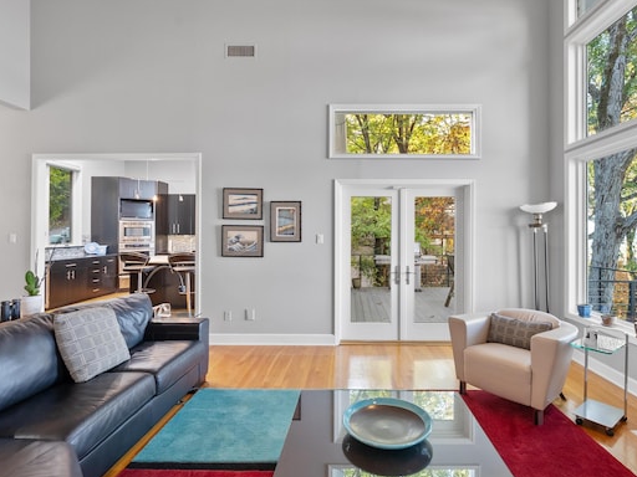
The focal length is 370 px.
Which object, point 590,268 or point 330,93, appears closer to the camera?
point 590,268

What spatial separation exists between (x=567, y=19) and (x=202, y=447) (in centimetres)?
562

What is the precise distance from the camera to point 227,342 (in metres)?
4.78

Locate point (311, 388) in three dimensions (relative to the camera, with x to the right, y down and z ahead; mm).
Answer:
(-51, 1366, 3390)

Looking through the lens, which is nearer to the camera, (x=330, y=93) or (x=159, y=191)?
(x=330, y=93)

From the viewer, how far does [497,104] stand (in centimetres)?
453

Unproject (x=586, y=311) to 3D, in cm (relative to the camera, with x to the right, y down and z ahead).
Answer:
(269, 73, 351)

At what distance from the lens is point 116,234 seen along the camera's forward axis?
27.9 feet

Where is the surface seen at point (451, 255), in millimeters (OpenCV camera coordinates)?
(1771, 221, 4774)

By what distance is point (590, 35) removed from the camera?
386 cm

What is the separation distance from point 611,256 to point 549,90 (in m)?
2.25

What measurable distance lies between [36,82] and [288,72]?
3.33 m

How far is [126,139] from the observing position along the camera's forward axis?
4.96m

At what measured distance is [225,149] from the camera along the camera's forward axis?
4.82 m

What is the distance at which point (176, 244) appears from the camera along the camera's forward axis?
30.3 ft

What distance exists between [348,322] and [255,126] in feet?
9.28

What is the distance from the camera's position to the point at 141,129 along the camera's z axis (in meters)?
4.94

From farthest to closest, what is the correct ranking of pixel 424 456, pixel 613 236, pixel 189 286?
pixel 189 286
pixel 613 236
pixel 424 456

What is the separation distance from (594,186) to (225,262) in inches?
176

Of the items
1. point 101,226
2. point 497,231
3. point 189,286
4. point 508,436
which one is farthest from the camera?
point 101,226

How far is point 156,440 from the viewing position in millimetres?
2531

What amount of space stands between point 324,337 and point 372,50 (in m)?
3.73

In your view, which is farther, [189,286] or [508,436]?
[189,286]
